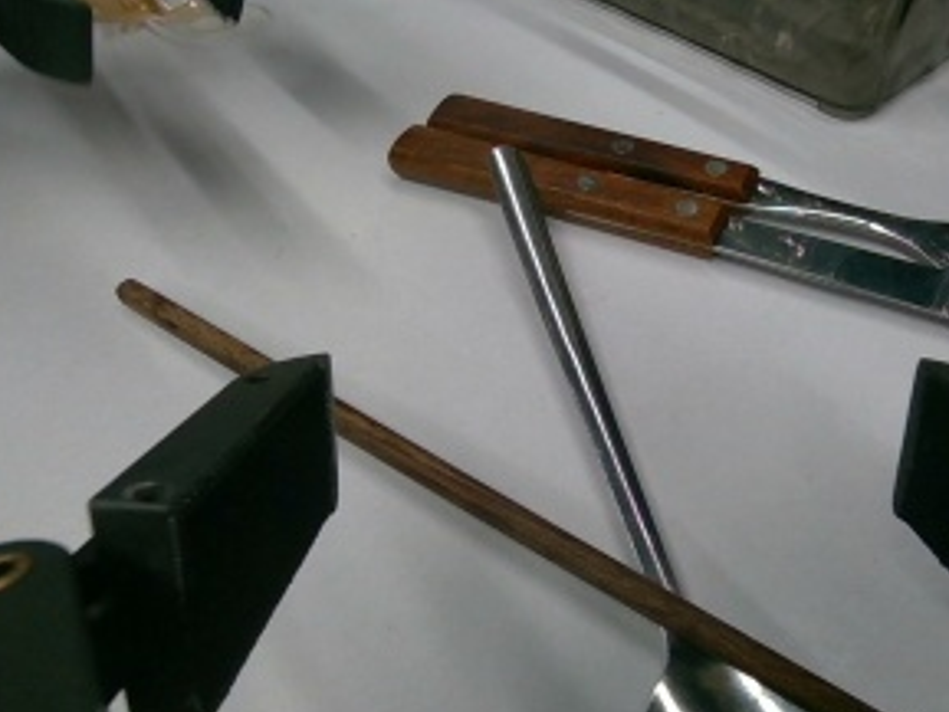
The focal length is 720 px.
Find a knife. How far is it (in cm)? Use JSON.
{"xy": [697, 224], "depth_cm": 17.6}
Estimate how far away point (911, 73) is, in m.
0.212
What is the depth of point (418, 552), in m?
0.137
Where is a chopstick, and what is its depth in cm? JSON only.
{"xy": [471, 493], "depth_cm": 14.2}
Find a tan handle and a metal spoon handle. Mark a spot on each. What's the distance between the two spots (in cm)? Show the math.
Tan handle: at (586, 146), depth ≈ 19.7 cm
Metal spoon handle: at (507, 165), depth ≈ 19.3 cm
Gap in the image plane ≈ 2.2 cm
Depth gap = 19.7 - 19.3 = 0.4 cm
Distance = √(gap in the image plane² + depth gap²) = √(2.2² + 0.4²) = 2.2 cm
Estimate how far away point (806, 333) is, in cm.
16.2
